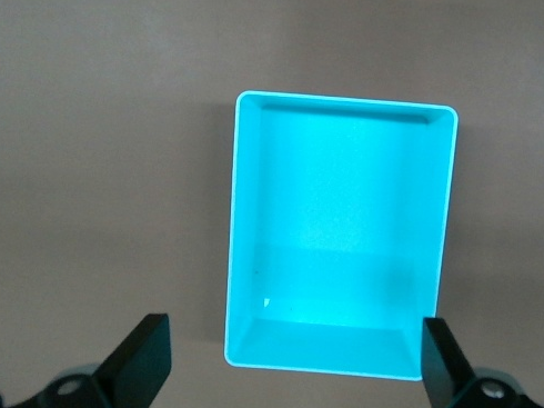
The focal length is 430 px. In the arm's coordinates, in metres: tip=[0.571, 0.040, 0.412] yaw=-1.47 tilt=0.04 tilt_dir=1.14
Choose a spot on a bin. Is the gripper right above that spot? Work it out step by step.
Bin: at (342, 235)
Spot straight below the gripper: (327, 184)
Offset right in the image: about 0.019 m
Offset up in the image: about -0.070 m
Image right, in the arm's axes = (cos(yaw), sin(yaw)) = (cos(-1.47), sin(-1.47)) = (0.101, -0.995)
Image up, in the arm's axes = (-sin(yaw), cos(yaw)) = (0.995, 0.101)
Move = offset right * image right + offset up * image up = 0.019 * (0.101, -0.995) + (-0.070) * (0.995, 0.101) = (-0.068, -0.026) m
Target = tip + move = (0.571, 0.040) + (-0.068, -0.026) = (0.503, 0.014) m
Length of the move = sqrt((-0.068)^2 + (-0.026)^2) = 0.073 m
Lined up (within 0.02 m)? 0.073 >= 0.02, so no
